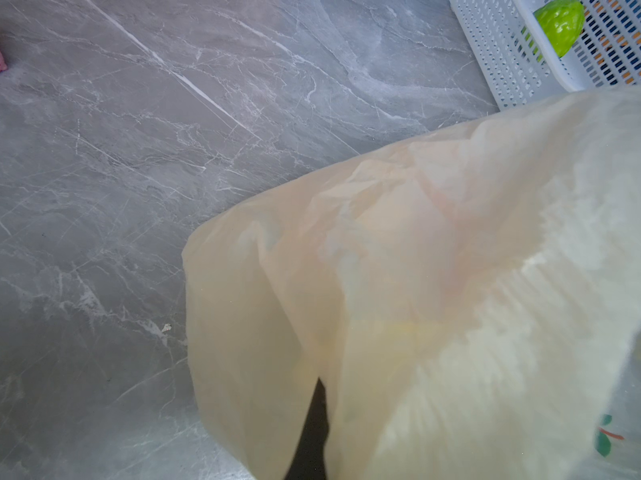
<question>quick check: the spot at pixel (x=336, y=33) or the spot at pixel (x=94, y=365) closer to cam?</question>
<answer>The spot at pixel (x=94, y=365)</answer>
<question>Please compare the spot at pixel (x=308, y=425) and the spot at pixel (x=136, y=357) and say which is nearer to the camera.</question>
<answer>The spot at pixel (x=308, y=425)</answer>
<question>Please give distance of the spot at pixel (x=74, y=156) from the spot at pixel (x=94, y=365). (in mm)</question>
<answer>192 mm</answer>
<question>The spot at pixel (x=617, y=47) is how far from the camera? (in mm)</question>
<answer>390 mm</answer>
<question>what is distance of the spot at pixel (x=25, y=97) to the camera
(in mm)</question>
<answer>293 mm</answer>
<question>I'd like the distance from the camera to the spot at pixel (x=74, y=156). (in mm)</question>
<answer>282 mm</answer>
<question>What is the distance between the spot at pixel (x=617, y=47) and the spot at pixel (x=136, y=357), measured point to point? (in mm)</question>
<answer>736 mm</answer>
